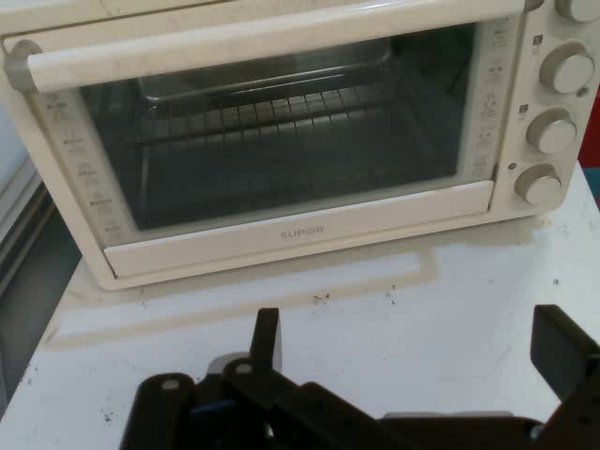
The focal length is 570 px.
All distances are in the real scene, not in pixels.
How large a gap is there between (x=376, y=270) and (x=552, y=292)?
0.166 metres

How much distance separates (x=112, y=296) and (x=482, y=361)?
1.240 ft

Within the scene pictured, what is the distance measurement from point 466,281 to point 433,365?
107 mm

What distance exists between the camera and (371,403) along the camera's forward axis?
0.470 metres

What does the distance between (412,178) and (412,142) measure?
0.037m

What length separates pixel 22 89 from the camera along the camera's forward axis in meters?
0.391

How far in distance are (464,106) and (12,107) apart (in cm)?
37.6

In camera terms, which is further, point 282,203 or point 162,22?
point 282,203

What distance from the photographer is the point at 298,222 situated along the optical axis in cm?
56.8

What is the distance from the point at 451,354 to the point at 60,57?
387 millimetres

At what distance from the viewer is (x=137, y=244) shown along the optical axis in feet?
1.842

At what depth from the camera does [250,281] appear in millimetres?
597

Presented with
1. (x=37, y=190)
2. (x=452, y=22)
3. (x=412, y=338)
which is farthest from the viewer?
(x=37, y=190)

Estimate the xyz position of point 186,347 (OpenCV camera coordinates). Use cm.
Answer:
(-10.9, 11.8, 54.3)

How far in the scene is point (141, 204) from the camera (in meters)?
0.546

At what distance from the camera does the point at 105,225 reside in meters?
0.545

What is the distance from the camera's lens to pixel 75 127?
1.542ft

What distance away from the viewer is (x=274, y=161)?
56.3cm

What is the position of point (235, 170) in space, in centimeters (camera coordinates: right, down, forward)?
(-6.4, -5.4, 56.1)

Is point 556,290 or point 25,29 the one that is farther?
point 556,290

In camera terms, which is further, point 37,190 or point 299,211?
point 37,190

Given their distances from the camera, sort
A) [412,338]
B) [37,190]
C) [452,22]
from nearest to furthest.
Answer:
[452,22]
[412,338]
[37,190]

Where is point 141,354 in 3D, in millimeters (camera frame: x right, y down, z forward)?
(-152, 125, 544)
